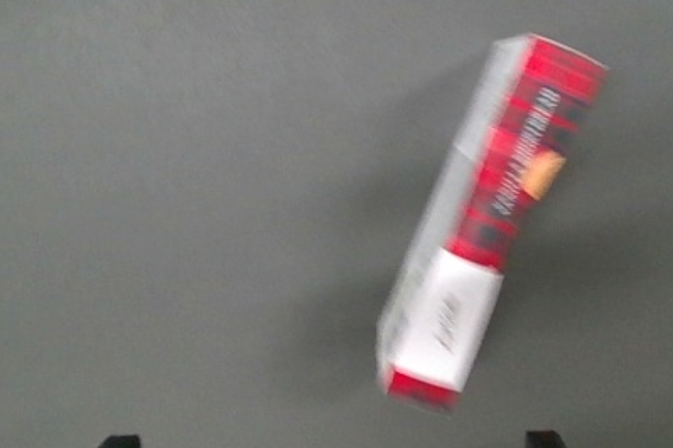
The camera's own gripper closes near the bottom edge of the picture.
1. Relative to my gripper, is the box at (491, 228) on the left or the right?
A. left B. right
B
2. wrist view, how much up or down to line the jaws with the box?
A. 21 mm up B. 21 mm down
A
3. If the end effector travels 80 mm straight along where it's pointed, does it stop short of the box?
A. No B. Yes
B
